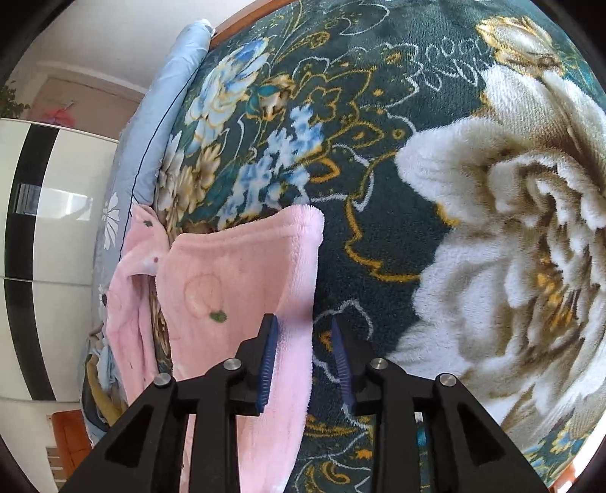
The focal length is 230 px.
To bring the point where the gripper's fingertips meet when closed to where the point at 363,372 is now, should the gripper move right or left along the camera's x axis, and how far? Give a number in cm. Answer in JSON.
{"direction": "right", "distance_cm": 2.1}

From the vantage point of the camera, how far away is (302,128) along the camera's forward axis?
0.493 ft

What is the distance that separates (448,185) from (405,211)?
2.7 cm

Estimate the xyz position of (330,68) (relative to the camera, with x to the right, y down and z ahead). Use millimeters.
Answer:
(22, -153, 137)

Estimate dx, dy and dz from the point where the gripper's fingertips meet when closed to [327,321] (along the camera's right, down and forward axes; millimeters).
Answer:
(13, -1, 4)

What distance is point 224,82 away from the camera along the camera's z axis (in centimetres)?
23.7

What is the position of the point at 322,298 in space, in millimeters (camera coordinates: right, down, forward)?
(12, 23, 136)

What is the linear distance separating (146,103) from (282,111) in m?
0.333

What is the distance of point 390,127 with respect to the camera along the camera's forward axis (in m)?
0.112

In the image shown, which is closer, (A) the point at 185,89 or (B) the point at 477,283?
(B) the point at 477,283

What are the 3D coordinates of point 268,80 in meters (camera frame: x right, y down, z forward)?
(-0.034, -0.180, 0.180)

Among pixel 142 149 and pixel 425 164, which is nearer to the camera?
pixel 425 164

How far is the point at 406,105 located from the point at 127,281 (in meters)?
0.338

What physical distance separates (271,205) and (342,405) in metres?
0.144

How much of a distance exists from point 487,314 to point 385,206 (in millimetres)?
76

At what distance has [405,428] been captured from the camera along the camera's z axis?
47 millimetres

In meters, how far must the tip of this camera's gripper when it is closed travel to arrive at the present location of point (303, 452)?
0.109

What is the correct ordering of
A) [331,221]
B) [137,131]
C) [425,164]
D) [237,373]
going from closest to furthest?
[237,373], [425,164], [331,221], [137,131]

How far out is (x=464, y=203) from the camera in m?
0.090

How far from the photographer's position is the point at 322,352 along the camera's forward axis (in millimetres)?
133

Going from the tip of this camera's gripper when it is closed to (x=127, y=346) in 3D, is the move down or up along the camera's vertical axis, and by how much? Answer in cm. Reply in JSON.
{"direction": "down", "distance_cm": 11.4}

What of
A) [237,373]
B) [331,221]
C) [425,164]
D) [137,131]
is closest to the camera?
[237,373]

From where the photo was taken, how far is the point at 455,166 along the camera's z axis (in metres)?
0.092

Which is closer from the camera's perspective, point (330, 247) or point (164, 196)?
point (330, 247)

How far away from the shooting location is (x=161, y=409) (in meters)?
0.051

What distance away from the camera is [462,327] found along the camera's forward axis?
88mm

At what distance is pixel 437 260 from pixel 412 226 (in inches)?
0.83
